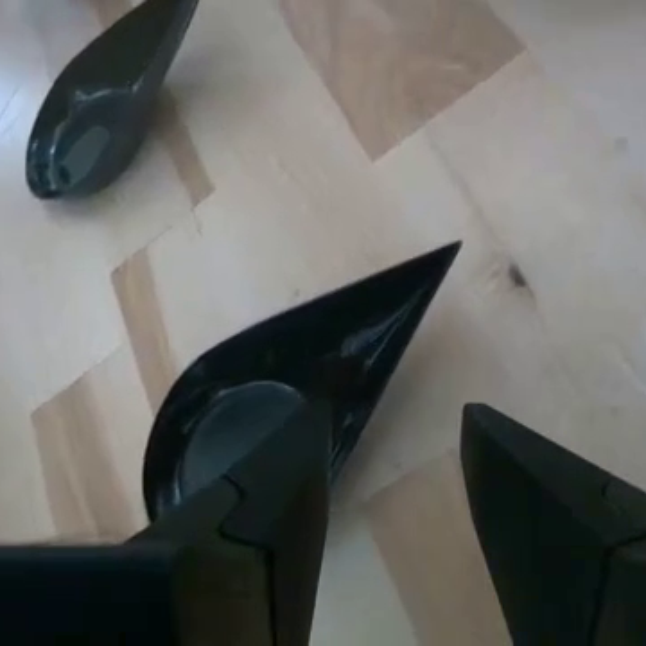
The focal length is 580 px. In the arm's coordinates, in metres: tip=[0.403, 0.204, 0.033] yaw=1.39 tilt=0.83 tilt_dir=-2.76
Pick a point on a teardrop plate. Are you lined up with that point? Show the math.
Teardrop plate: pixel (323, 350)
Going straight down, the gripper lands at: (442, 438)
Gap right in the picture ≈ -0.017 m
Gap up in the picture ≈ 0.016 m
Picture right, in the arm's axes = (cos(yaw), sin(yaw)) = (cos(1.39), sin(1.39)) = (0.180, 0.984)
Picture up, in the arm's axes = (-sin(yaw), cos(yaw)) = (-0.984, 0.180)
Move = gap right * picture right + gap up * picture up = -0.017 * (0.180, 0.984) + 0.016 * (-0.984, 0.180) = (-0.019, -0.014) m
New position = tip + move = (0.403, 0.204) + (-0.019, -0.014) = (0.384, 0.190) m
Distance to move = sqrt((-0.019)^2 + (-0.014)^2) = 0.024 m
Lined up (within 0.02 m)? 0.024 >= 0.02, so no
